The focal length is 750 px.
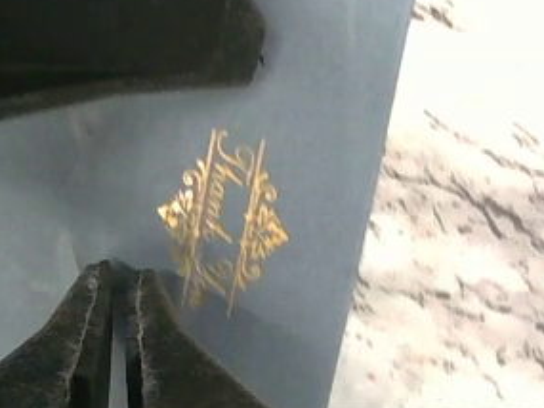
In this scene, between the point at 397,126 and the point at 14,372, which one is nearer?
the point at 14,372

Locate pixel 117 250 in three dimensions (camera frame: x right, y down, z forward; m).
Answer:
(-0.031, 0.009, 0.149)

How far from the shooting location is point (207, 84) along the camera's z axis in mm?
129

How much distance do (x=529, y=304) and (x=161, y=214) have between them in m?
0.072

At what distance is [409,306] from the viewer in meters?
0.150

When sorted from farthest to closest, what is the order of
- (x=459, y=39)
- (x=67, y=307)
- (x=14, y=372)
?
(x=459, y=39), (x=67, y=307), (x=14, y=372)

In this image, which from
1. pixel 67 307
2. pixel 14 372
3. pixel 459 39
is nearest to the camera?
pixel 14 372

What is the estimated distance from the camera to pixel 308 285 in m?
0.149

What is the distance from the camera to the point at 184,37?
120mm

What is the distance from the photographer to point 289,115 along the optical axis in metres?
0.144

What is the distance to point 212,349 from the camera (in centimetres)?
15.2

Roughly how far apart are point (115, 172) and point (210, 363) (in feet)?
0.203

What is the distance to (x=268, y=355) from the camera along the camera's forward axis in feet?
0.498

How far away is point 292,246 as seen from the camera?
0.486ft

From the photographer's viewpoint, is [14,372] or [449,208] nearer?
[14,372]

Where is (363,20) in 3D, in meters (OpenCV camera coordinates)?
(0.016, -0.034, 0.141)

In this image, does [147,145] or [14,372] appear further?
[147,145]

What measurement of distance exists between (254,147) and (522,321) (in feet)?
0.197

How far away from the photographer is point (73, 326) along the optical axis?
0.107m

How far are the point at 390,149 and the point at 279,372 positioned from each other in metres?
0.049

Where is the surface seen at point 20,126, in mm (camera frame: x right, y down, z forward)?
(-51, -16, 146)

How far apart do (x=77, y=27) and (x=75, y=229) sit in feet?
0.178
